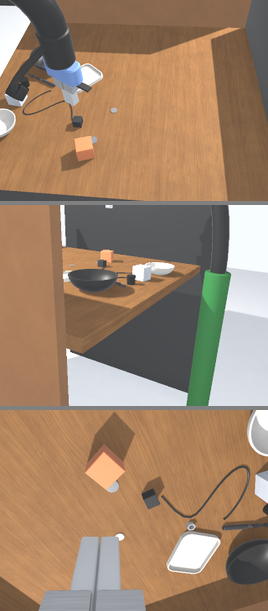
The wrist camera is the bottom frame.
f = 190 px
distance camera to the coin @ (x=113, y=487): 35.4 centimeters
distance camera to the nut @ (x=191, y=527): 42.8 centimeters
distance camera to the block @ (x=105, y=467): 28.7 centimeters
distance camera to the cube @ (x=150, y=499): 35.1 centimeters
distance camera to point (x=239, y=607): 63.9 centimeters
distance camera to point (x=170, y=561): 46.8 centimeters
